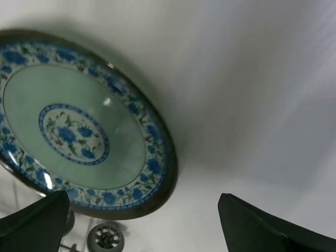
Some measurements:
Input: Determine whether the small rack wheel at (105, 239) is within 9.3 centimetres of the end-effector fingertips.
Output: no
